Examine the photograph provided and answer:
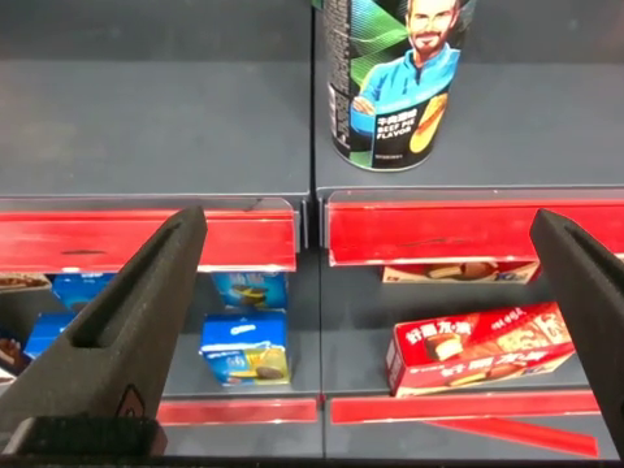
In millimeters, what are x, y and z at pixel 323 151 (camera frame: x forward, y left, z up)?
(268, -7, 52)

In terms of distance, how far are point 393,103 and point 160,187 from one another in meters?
0.143

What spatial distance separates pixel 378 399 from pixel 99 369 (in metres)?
0.535

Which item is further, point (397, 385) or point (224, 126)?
point (397, 385)

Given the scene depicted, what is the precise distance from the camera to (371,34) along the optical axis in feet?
0.632

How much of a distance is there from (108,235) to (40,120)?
0.358ft

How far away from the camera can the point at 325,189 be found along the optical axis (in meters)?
0.251

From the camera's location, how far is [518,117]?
10.96 inches

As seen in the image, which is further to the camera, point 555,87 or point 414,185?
point 555,87

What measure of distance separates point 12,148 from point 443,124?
0.916 ft

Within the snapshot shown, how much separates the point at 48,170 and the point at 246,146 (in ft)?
0.394

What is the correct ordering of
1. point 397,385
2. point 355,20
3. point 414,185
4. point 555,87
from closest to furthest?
point 355,20 < point 414,185 < point 555,87 < point 397,385

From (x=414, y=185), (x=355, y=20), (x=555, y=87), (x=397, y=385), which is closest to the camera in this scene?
(x=355, y=20)

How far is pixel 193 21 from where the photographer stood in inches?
14.34

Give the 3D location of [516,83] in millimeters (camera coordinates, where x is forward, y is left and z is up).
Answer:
(299, -149, 110)

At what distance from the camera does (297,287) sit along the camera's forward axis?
64.7cm

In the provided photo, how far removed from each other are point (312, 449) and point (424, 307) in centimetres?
24.8

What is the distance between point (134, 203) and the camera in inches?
10.00

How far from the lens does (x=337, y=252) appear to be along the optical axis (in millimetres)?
257

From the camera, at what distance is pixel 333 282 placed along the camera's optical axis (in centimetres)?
64.9

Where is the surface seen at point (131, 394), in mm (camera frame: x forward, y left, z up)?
(80, 33, -30)

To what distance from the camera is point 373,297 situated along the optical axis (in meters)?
0.631
